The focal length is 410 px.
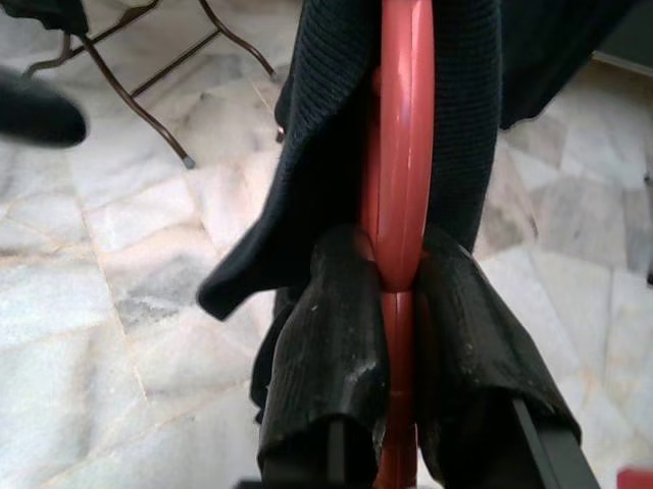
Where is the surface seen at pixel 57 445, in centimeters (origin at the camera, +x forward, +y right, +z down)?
(73.2, -48.1, 36.6)

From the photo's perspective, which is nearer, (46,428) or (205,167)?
(46,428)

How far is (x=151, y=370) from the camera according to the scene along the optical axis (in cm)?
82.5

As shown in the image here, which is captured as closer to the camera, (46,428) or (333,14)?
(333,14)

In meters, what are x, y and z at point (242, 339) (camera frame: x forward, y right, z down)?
(0.883, -0.181, 0.212)

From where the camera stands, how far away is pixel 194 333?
2.883 ft

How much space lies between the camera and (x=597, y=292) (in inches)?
41.94

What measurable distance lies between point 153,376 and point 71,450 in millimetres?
175

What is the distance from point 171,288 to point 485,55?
3.093 ft

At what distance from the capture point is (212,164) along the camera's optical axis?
117.9 cm

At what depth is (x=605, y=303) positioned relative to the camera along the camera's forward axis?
1.049m

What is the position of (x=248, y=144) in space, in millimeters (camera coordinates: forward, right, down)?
(1241, -236, -293)

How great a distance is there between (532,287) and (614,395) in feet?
0.947

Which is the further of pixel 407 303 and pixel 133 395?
pixel 133 395

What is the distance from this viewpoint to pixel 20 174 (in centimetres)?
107.2

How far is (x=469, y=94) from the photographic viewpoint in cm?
8.7

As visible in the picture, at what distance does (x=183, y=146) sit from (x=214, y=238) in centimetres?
36.0

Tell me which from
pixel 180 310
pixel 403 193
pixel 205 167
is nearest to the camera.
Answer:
pixel 403 193

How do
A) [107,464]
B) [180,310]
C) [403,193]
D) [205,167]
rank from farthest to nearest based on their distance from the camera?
[205,167] → [180,310] → [107,464] → [403,193]

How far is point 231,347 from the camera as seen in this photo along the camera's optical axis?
869mm

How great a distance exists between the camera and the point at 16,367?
79.9 centimetres

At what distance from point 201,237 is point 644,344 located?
43.90 inches

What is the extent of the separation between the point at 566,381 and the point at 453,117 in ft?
3.375
